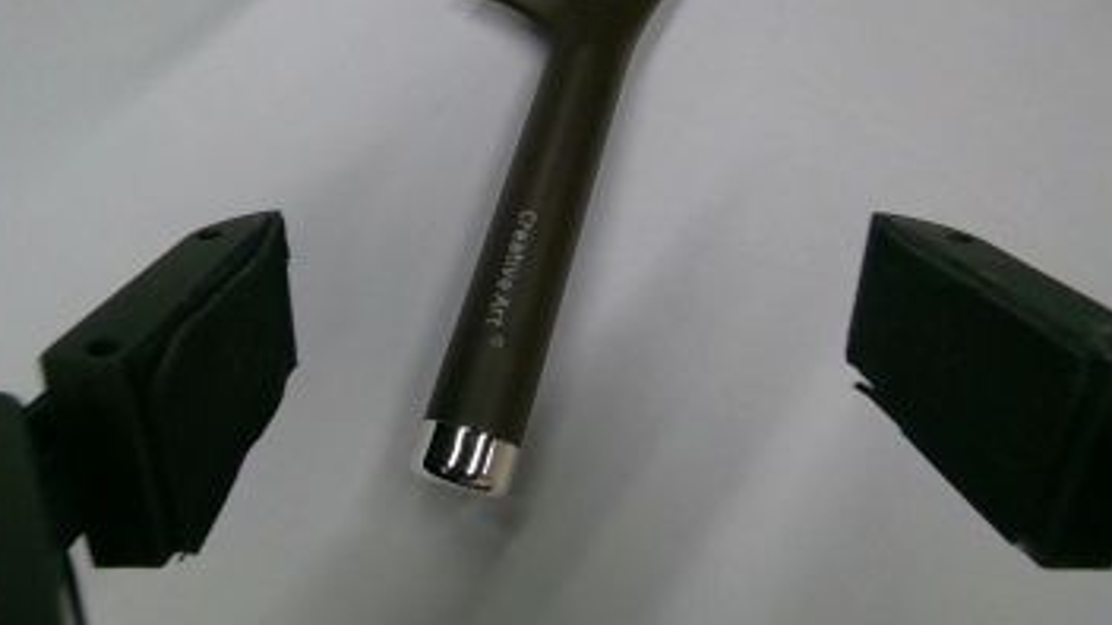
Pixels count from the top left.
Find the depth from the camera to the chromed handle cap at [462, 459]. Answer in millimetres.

~119 millimetres.

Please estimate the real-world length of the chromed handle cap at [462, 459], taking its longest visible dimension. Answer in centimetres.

~1.7 centimetres.

